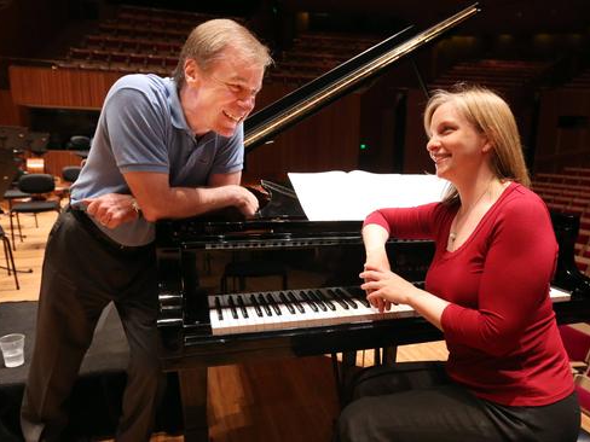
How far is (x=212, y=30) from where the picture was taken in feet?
4.34

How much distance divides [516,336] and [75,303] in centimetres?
143

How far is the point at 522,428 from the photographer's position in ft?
3.61

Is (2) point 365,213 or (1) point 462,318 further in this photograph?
(2) point 365,213

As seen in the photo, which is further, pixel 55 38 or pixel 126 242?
pixel 55 38

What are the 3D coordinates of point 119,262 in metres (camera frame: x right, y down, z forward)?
(-0.61, 0.15, 1.61)

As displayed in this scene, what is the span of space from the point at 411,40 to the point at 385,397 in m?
2.14

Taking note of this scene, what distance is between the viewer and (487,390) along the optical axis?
1.19 meters

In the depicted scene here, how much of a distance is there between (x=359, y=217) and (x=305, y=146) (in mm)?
8157

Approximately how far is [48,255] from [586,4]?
17.6 meters

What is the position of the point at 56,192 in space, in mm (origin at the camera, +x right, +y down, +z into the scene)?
(-3615, -432, 7099)

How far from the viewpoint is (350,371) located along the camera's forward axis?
7.77ft

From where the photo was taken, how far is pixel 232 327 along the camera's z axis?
1380 millimetres

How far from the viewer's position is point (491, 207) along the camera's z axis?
1187 millimetres

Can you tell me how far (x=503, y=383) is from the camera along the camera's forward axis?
1158 mm

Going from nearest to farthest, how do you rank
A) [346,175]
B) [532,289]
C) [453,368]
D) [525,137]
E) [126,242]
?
[532,289] < [453,368] < [126,242] < [346,175] < [525,137]

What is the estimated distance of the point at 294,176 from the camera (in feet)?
6.80

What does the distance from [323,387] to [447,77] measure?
46.1 feet

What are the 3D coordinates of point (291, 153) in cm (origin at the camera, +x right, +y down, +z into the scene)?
(-5, -145, 973)

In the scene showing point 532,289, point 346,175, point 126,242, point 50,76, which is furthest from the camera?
point 50,76

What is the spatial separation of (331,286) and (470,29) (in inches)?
650

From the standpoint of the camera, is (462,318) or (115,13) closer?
(462,318)

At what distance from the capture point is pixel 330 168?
10100mm
